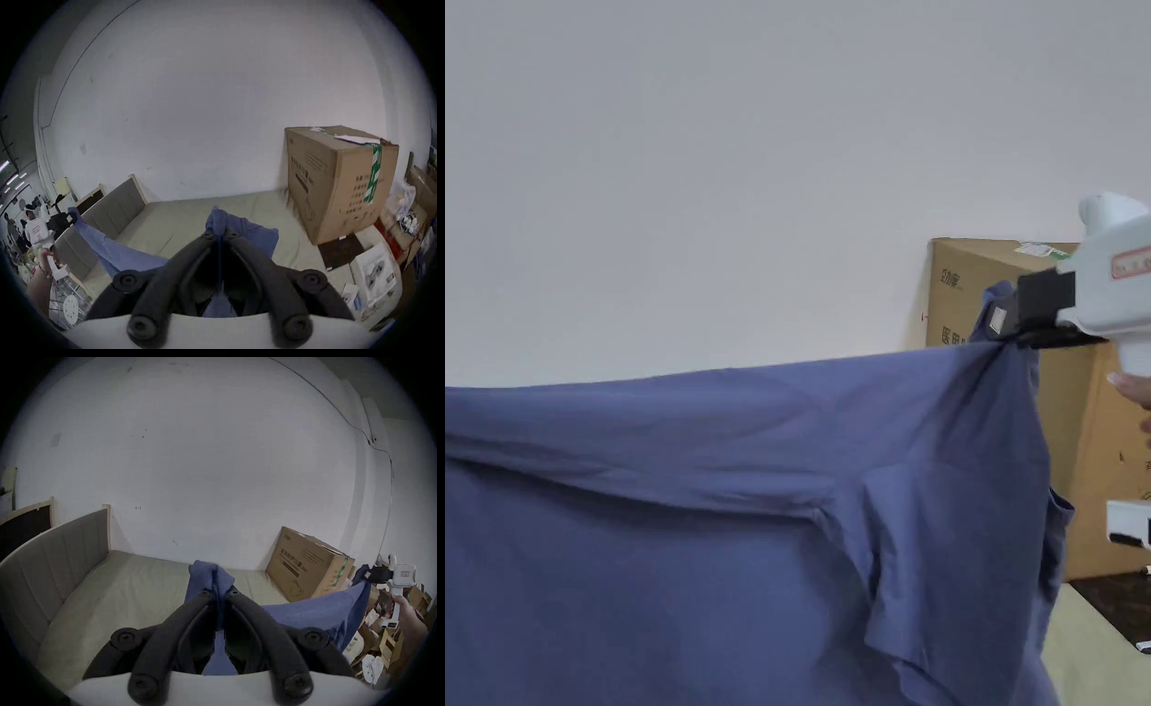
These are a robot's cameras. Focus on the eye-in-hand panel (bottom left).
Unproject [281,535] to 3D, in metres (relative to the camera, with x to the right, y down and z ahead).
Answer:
(0.602, 0.039, 1.170)

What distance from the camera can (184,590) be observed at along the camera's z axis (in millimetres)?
746

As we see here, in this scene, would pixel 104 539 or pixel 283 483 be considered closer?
pixel 104 539

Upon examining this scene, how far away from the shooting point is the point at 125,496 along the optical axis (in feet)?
2.64

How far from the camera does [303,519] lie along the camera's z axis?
3.867ft

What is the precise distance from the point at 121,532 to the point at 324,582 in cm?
157.8

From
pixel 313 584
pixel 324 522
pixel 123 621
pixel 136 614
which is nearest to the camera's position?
pixel 123 621

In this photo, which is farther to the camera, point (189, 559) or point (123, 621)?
point (189, 559)

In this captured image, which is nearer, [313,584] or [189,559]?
[313,584]

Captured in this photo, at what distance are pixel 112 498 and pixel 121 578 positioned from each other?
61.5 centimetres

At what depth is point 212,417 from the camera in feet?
2.43

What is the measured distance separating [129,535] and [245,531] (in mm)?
970

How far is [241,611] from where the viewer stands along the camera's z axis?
0.07 m

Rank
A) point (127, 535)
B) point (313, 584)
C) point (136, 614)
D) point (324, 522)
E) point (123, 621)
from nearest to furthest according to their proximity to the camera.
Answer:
point (123, 621) < point (136, 614) < point (313, 584) < point (127, 535) < point (324, 522)

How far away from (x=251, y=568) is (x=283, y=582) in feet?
1.14

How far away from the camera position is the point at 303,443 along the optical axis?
2.995 feet

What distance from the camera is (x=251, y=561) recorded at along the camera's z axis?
1.20 metres

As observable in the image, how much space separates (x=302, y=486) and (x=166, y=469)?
1218 millimetres

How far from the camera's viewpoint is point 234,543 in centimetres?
110.5

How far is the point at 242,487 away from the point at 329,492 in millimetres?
1162

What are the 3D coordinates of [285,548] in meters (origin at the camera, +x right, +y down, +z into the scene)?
(0.604, 0.150, 1.088)

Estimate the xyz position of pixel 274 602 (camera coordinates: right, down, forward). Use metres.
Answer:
(0.403, 0.523, 0.807)

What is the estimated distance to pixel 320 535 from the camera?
1317mm
